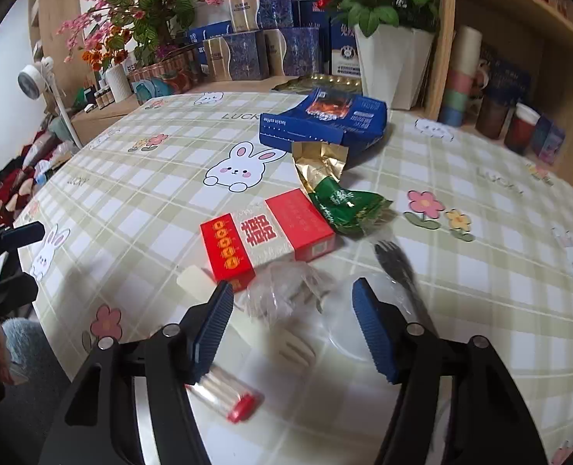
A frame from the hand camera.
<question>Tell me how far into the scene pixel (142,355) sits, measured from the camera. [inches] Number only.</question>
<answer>2.6</answer>
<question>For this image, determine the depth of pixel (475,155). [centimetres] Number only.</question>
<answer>26.9</answer>
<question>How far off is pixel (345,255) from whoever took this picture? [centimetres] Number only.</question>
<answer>18.2</answer>
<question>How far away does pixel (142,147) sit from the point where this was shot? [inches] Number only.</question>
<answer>13.3</answer>
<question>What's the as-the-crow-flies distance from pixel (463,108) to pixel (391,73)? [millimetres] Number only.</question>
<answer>176</answer>
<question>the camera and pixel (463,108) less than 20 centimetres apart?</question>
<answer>no</answer>
